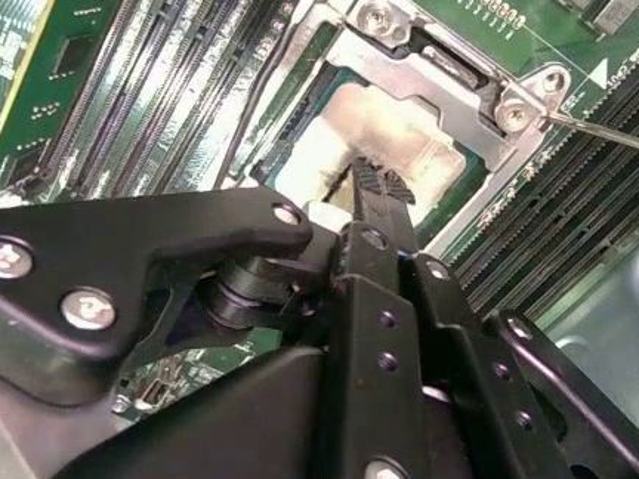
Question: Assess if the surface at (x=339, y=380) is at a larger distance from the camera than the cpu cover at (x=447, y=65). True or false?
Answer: false

